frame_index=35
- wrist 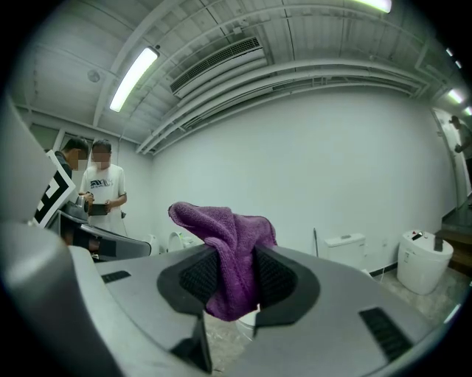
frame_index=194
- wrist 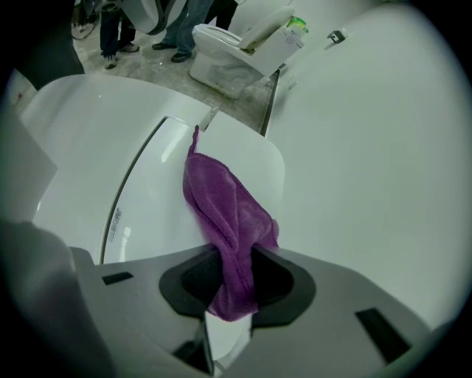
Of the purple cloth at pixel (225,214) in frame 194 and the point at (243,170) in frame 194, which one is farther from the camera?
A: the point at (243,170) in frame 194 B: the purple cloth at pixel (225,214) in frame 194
A: the point at (243,170) in frame 194
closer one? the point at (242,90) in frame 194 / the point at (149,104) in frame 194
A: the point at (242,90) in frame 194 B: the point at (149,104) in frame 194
B: the point at (149,104) in frame 194
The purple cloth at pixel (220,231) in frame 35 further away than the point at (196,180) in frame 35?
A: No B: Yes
A: No
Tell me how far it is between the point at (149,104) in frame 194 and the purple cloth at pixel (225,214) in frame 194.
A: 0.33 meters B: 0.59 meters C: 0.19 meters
C: 0.19 meters
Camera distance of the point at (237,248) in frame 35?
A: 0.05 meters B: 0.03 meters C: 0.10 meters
C: 0.10 meters
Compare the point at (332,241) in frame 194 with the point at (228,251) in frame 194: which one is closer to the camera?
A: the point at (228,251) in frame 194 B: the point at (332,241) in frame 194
A: the point at (228,251) in frame 194
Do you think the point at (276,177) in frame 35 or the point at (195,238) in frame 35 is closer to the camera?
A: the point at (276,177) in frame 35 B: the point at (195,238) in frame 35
A: the point at (276,177) in frame 35
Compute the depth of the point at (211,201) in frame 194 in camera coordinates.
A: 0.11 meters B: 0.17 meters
A: 0.11 meters
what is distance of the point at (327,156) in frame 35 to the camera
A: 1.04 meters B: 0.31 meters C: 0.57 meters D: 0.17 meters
A: 1.04 meters
